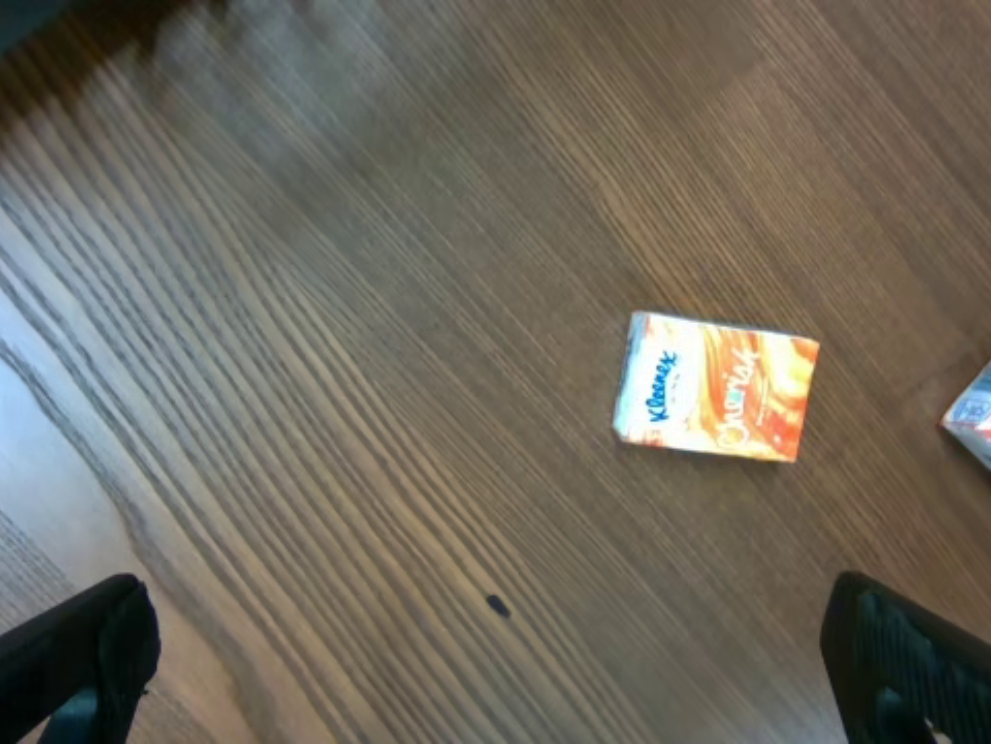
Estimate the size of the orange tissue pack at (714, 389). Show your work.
True size ~ 7.3 cm
Edge pixels: (624, 375), (806, 404)
Apparent size = sqrt((806 - 624)**2 + (404 - 375)**2) = 184 px
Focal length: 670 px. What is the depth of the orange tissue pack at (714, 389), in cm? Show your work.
Depth = focal length * true size / apparent size = 670 * 7.3 / 184 = 26.6 cm
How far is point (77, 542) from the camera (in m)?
0.275
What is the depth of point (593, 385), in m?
0.289
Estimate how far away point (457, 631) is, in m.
0.290
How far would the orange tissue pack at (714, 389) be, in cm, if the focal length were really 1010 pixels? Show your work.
Depth = focal length * true size / apparent size = 1010 * 7.3 / 184 = 40.1 cm
